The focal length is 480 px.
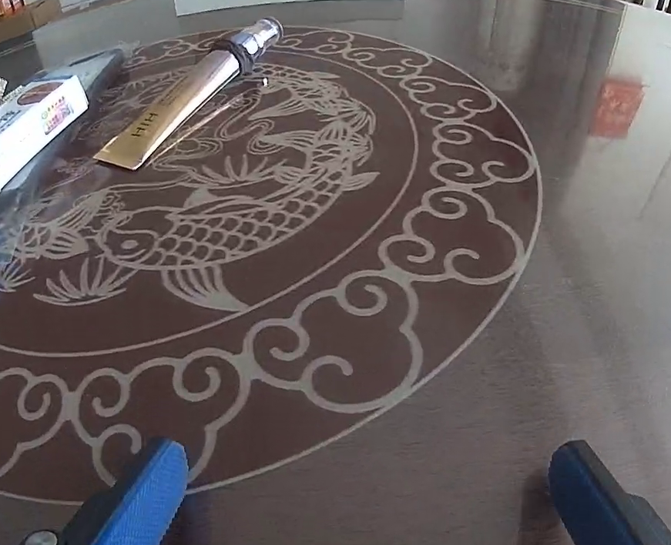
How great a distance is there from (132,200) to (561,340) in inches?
6.96

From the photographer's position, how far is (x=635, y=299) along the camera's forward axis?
0.488ft

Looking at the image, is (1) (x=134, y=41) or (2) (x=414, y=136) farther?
(1) (x=134, y=41)

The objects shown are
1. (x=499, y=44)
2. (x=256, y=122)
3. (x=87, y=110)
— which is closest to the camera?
(x=256, y=122)

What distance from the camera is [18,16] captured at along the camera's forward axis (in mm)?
1995

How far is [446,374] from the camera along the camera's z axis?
0.133 m

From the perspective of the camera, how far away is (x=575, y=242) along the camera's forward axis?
16.8cm

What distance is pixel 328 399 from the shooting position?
13.0 centimetres

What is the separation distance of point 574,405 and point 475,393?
0.102 ft

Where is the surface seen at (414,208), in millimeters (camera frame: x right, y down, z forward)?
(30, -25, 181)

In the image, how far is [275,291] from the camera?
0.156 m

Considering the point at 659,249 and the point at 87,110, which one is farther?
the point at 87,110

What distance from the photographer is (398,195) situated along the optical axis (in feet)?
0.612

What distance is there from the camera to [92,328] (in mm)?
148

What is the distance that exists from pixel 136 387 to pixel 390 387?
7.6 cm

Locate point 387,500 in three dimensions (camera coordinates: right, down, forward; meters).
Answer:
(0.013, 0.057, 0.109)

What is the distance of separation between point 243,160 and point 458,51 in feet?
0.589

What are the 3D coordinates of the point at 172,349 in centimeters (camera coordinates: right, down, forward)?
(-5.2, 2.3, 14.2)

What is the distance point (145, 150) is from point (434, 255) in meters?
0.144

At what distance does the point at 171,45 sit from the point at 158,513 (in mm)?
335

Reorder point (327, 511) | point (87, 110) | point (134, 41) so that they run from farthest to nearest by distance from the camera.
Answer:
point (134, 41) > point (87, 110) > point (327, 511)

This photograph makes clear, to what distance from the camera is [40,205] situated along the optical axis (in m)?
0.197
